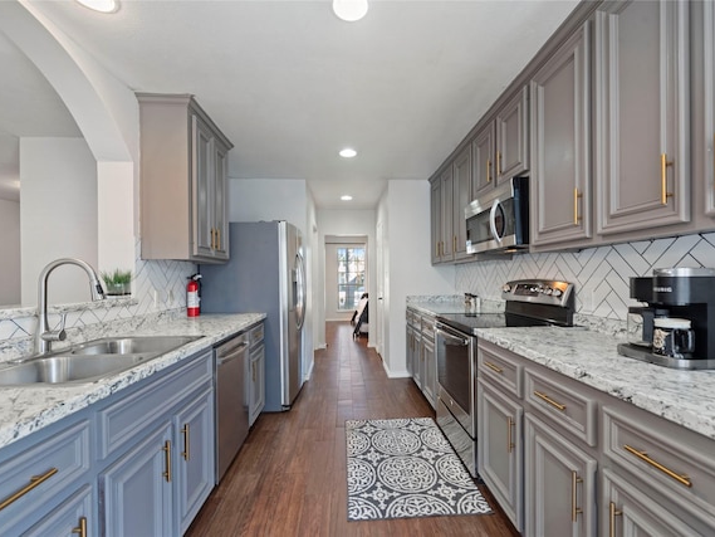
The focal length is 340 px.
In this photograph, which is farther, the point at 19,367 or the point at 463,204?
the point at 463,204

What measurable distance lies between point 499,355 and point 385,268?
2.99 metres

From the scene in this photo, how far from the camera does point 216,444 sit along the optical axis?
79.9 inches

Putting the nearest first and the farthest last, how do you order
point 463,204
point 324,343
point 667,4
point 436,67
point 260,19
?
point 667,4, point 260,19, point 436,67, point 463,204, point 324,343

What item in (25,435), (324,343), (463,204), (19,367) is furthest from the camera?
(324,343)

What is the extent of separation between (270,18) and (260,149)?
1.74 meters

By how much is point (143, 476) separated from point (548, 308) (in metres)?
2.24

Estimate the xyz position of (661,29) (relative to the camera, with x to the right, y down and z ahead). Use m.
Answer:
(1.01, -0.79, 1.11)

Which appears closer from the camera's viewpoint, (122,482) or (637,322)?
(122,482)

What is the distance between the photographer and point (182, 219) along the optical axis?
2.35 m

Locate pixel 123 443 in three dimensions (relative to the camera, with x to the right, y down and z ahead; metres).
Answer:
(-0.80, 0.60, 1.20)

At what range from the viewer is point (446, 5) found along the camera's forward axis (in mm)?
1525

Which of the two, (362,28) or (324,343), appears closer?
(362,28)

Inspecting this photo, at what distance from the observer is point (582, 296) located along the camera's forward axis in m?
1.95

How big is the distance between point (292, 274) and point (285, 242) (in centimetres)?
35

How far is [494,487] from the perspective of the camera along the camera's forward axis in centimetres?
177

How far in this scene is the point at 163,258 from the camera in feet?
7.71

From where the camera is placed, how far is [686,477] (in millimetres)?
758

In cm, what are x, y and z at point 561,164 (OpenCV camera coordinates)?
(101, -52, 168)

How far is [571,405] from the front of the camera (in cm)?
115

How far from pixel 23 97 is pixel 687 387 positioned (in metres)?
3.73

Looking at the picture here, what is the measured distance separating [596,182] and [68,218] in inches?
139

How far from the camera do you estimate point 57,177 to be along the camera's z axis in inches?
111
